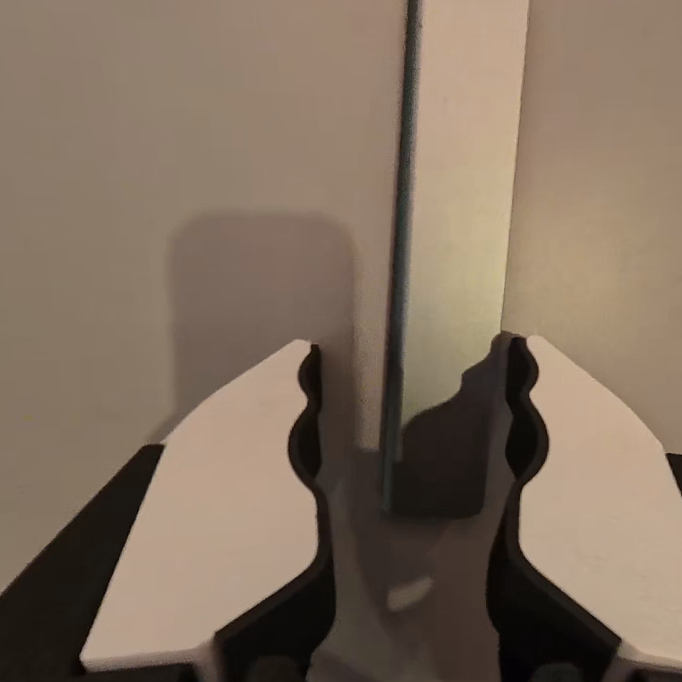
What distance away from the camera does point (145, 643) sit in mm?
64

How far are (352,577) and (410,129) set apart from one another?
123mm

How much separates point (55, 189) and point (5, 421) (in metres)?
0.07

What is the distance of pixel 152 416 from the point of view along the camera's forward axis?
158mm

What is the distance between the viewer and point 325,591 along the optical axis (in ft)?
0.24

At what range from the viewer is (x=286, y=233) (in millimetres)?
147

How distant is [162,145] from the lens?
0.15 m

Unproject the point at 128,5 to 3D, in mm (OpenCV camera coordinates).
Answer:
(-49, -81, 148)

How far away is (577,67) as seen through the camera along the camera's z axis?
132 millimetres

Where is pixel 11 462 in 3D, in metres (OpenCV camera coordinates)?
(-0.090, 0.035, 0.165)

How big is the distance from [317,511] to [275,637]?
18 millimetres

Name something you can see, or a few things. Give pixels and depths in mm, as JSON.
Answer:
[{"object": "slim grey USB hub", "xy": [457, 182], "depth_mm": 137}, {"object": "metal connector", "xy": [469, 139], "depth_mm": 136}, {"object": "grey table", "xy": [56, 15], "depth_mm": 151}]

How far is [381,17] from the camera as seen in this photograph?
0.454 ft

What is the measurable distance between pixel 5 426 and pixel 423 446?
116 mm

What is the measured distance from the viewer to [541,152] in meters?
0.14
